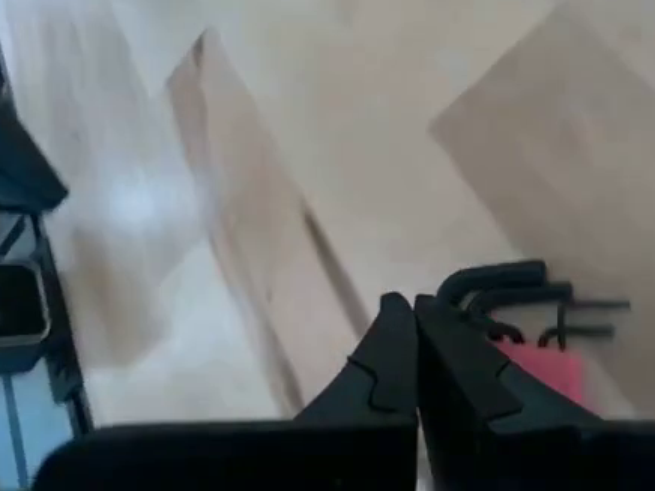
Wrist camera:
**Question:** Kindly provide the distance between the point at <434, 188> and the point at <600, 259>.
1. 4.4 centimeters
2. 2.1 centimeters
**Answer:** 1. 4.4 centimeters

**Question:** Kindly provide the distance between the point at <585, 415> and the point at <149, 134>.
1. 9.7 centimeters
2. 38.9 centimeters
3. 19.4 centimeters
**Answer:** 3. 19.4 centimeters

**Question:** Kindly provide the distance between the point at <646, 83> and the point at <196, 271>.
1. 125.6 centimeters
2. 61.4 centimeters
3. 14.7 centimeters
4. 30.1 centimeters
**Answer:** 3. 14.7 centimeters

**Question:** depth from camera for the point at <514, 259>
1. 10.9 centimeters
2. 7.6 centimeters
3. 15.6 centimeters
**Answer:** 1. 10.9 centimeters

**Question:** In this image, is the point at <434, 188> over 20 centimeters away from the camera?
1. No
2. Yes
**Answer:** 1. No

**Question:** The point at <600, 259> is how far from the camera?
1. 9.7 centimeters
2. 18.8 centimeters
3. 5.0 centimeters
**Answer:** 1. 9.7 centimeters

